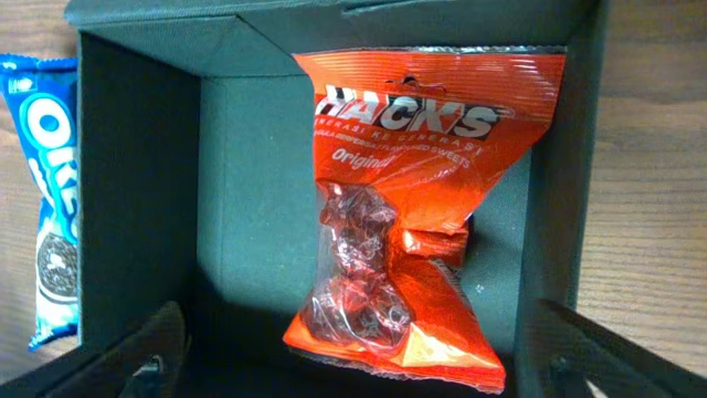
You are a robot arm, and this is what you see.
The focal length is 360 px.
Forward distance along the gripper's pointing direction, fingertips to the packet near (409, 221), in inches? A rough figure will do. 2
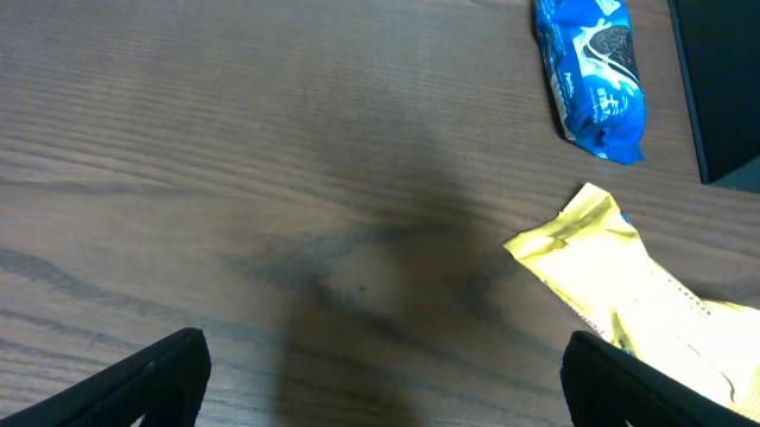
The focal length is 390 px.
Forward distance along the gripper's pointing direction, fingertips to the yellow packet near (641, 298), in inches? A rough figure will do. 3
